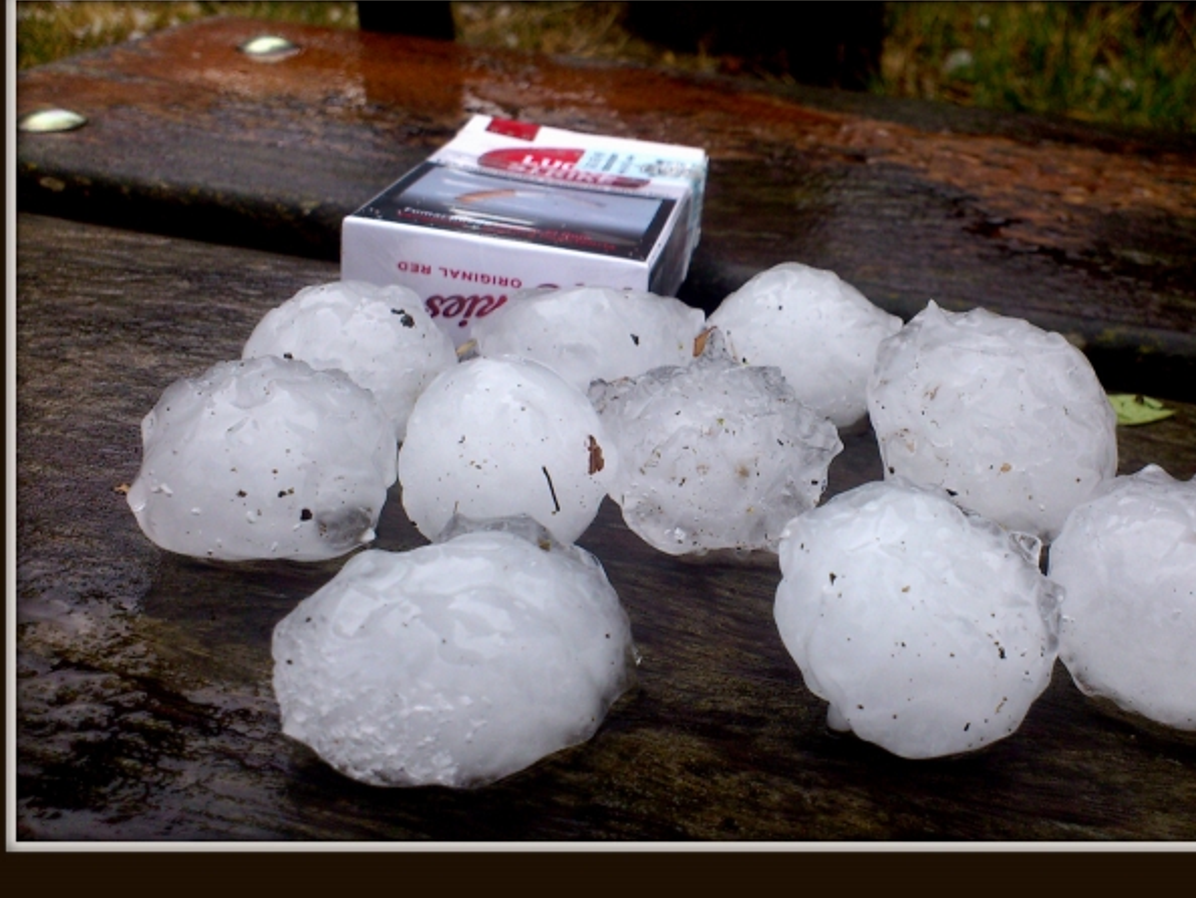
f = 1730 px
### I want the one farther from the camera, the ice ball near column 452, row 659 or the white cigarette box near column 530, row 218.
The white cigarette box

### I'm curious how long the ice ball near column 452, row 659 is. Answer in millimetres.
57 mm

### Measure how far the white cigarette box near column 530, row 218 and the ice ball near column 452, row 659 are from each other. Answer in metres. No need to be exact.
0.15 m

